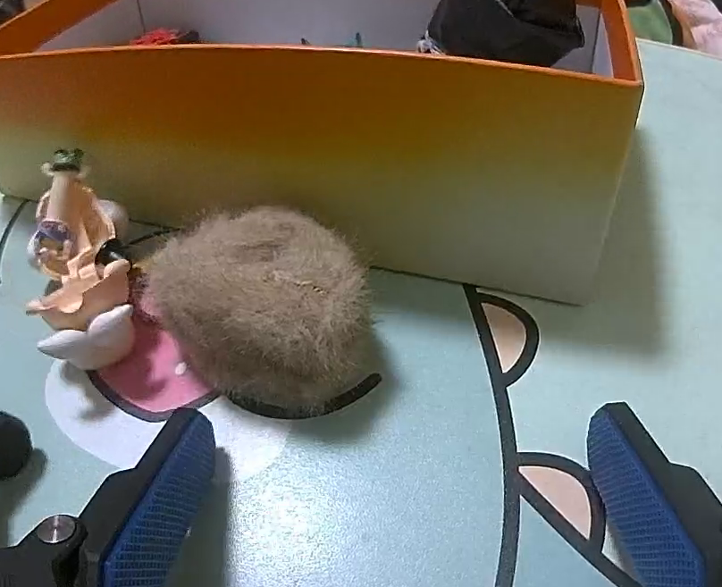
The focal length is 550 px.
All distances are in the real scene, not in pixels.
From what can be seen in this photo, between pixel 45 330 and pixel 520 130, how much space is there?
0.495 ft

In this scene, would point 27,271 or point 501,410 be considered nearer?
point 501,410

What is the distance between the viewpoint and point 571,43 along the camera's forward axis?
0.162m

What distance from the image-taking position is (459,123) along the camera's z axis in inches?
4.64

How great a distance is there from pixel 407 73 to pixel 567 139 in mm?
39

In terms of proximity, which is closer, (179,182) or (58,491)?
(58,491)

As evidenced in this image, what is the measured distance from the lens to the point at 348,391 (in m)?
0.136

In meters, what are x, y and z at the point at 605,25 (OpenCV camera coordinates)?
(0.086, -0.096, 0.166)

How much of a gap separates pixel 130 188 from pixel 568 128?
137 millimetres

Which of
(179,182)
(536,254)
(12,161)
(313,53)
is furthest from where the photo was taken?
(12,161)

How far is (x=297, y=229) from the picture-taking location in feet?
0.449

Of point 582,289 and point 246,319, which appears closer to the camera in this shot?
point 246,319

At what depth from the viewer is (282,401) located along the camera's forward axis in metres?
0.129

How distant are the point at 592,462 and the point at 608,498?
0.012m

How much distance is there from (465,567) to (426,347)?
0.059 meters

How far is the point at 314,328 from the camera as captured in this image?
0.115 m

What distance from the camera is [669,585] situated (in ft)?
0.221

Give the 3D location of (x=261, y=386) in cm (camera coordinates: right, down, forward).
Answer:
(-2.3, 2.2, 12.6)

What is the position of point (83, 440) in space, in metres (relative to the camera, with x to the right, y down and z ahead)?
(-0.073, 0.039, 0.129)

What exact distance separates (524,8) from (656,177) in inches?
3.32

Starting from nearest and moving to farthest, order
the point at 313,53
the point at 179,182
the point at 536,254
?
the point at 313,53 → the point at 536,254 → the point at 179,182

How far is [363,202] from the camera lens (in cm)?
14.4

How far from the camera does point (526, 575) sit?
99 mm
